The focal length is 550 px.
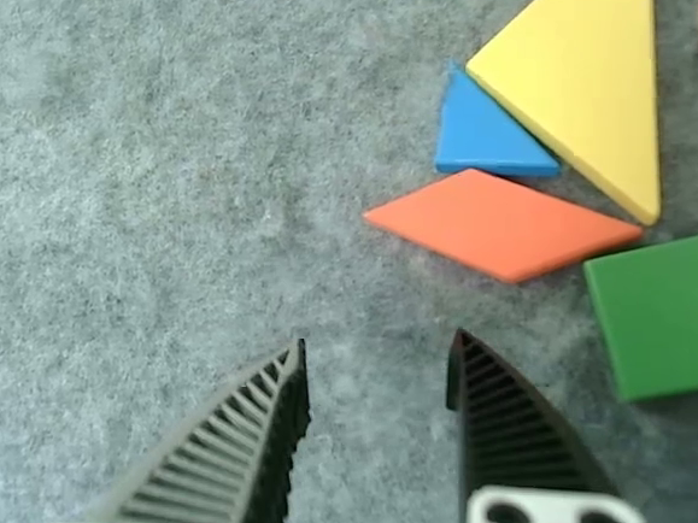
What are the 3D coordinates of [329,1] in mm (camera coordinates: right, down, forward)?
(-6, -86, 183)

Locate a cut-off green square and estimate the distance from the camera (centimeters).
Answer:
[675, 307], 11.7 centimeters

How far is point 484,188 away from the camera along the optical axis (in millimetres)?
140

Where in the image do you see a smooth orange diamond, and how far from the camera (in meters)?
[500, 223], 0.137 meters

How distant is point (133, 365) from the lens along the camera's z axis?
179 millimetres

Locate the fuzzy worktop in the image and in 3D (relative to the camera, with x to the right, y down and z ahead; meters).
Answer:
[157,163], at (-0.067, -0.034, 0.192)

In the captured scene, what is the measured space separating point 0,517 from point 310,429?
4.60 inches

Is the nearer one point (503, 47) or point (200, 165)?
point (503, 47)

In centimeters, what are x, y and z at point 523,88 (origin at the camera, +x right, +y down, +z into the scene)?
(4.5, -4.4, 14.2)

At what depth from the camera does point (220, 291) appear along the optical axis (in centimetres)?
17.4

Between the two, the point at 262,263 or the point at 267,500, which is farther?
the point at 262,263

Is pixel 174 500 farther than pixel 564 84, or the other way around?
pixel 564 84

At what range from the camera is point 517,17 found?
145mm

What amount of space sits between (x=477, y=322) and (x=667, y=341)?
0.044 metres

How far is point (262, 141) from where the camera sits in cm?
18.0

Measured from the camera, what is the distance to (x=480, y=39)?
16.3 cm

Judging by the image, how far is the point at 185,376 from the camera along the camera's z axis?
0.172 m

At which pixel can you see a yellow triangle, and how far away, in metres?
(585, 84), 0.137 metres

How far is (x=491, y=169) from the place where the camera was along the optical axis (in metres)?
0.145
